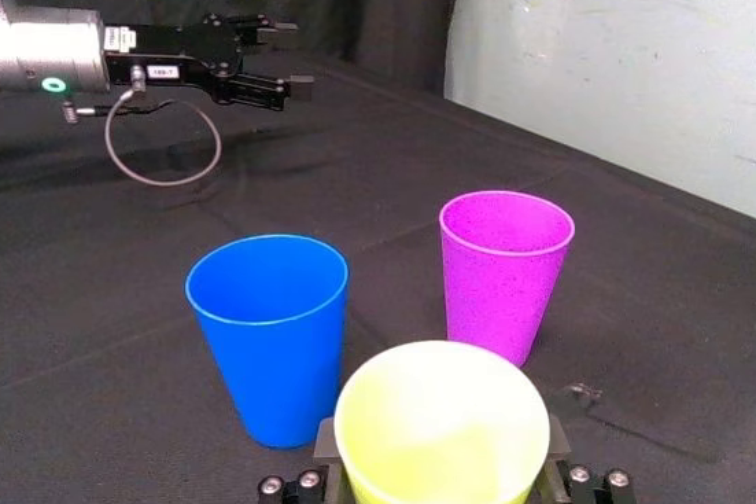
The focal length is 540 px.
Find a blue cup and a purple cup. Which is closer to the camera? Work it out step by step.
Blue cup: pixel (266, 297), depth ≈ 25.2 cm
Purple cup: pixel (506, 239), depth ≈ 29.5 cm
Depths: 25.2 < 29.5
Answer: blue cup
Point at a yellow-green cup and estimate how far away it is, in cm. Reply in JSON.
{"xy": [443, 423], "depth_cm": 18.5}
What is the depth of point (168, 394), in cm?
27.1
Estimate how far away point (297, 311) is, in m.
0.259
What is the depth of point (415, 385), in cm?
18.0
